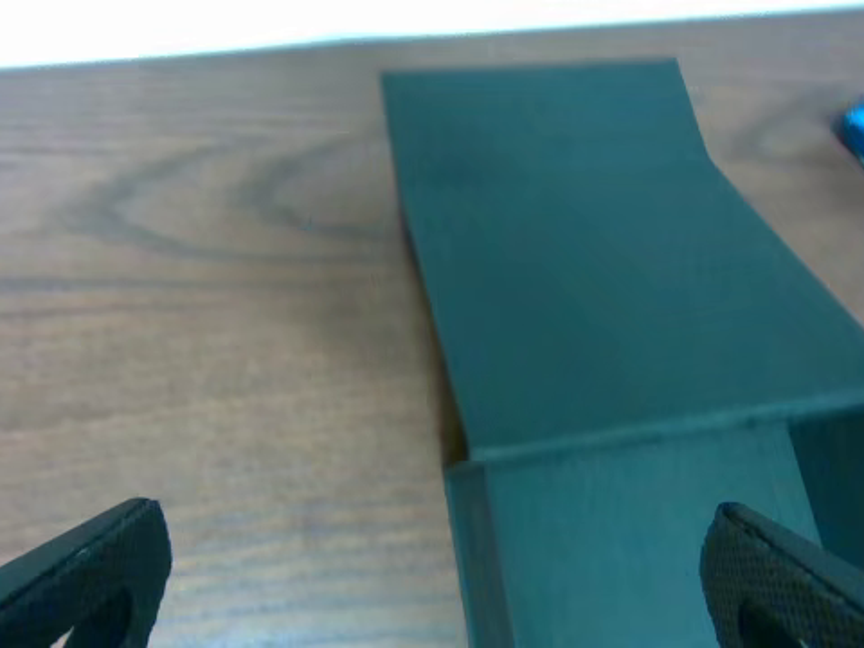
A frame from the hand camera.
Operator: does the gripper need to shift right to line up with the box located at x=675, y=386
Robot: Yes.
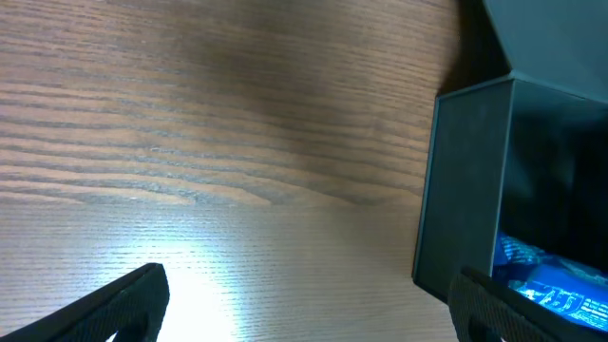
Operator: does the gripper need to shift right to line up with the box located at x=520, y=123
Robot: Yes.
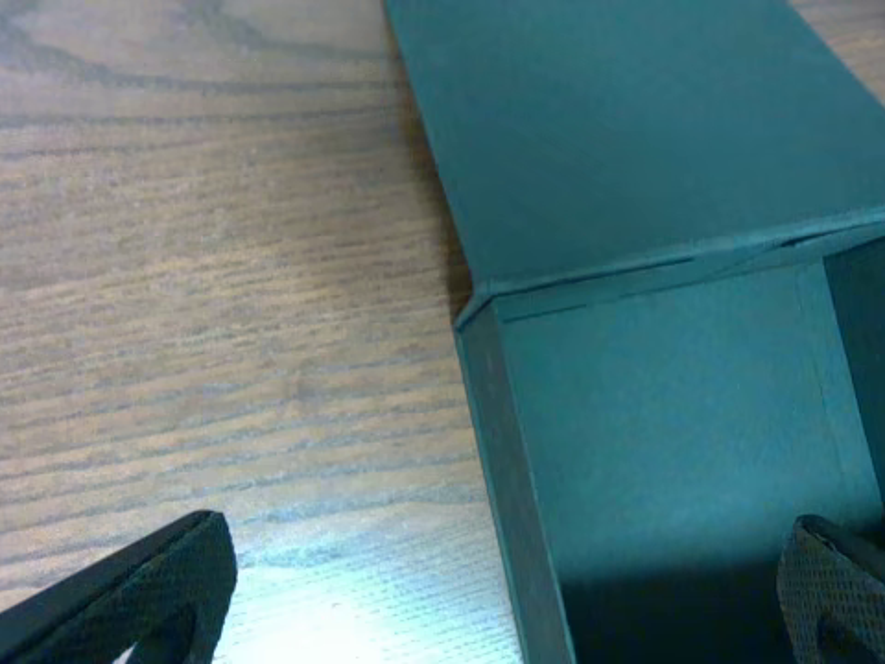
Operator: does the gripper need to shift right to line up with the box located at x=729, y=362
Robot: Yes.
